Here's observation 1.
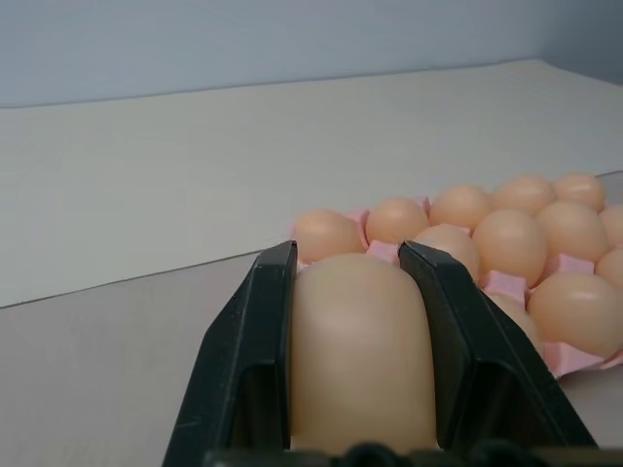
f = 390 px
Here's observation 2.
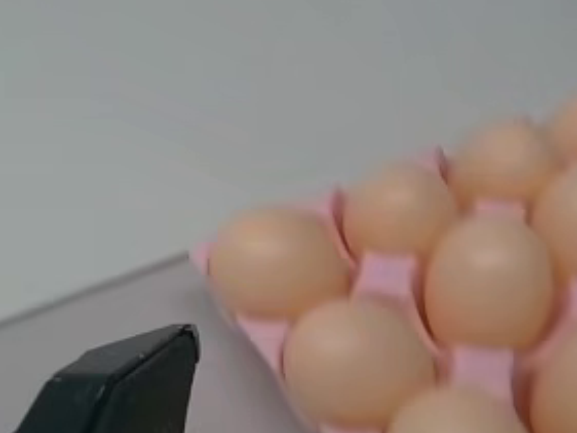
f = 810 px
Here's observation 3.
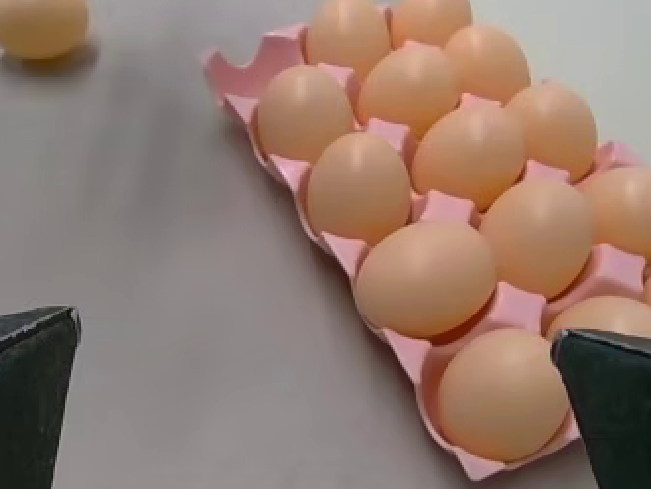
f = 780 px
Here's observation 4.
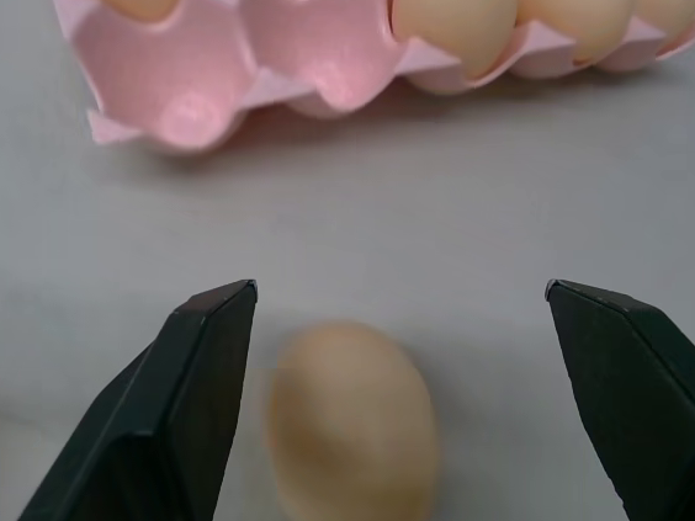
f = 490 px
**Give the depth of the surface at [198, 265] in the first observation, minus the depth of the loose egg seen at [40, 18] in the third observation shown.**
-10.9 cm

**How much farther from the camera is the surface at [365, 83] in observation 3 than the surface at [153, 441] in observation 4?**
28.2 cm

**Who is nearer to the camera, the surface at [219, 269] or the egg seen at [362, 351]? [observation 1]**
the egg seen at [362, 351]

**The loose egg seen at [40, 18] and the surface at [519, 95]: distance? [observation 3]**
around 22.1 cm

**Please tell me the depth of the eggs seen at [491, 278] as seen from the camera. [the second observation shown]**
around 22.7 cm

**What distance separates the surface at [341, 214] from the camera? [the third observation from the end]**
around 26.3 cm

